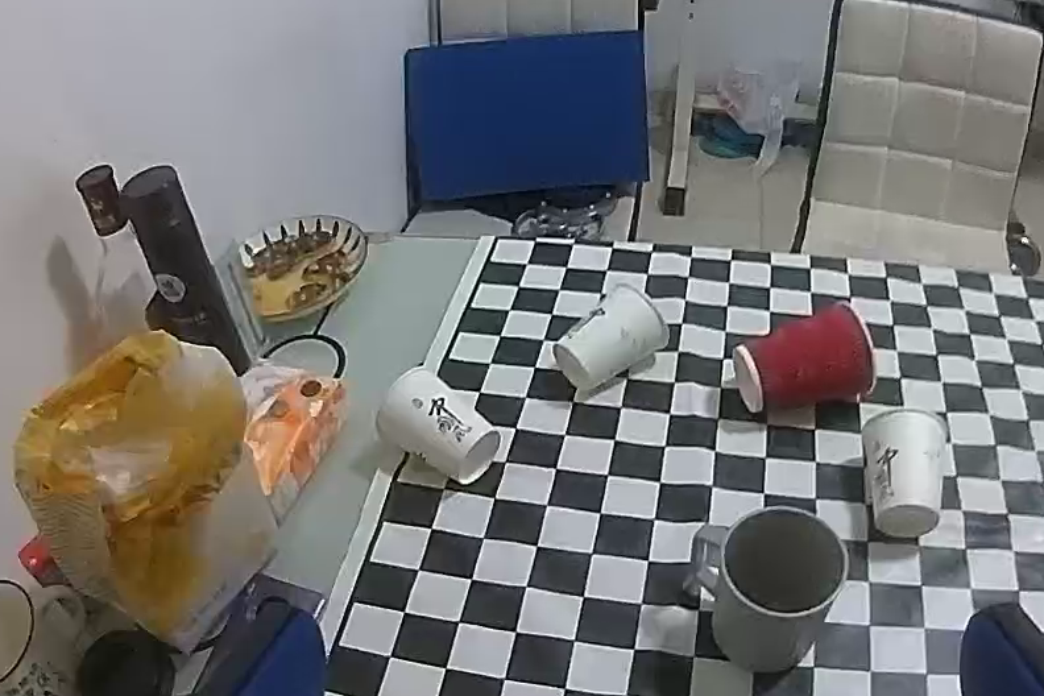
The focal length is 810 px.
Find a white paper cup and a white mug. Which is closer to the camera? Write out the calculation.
White paper cup: pixel (903, 469), depth ≈ 61.7 cm
White mug: pixel (5, 650), depth ≈ 45.9 cm
Depths: 45.9 < 61.7
Closer to the camera: white mug
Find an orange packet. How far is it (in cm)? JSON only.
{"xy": [289, 422], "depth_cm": 64.6}
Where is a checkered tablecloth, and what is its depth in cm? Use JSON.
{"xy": [1027, 483], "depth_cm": 67.8}
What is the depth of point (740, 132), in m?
2.442
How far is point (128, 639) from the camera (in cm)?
52.5
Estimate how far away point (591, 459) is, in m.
0.692
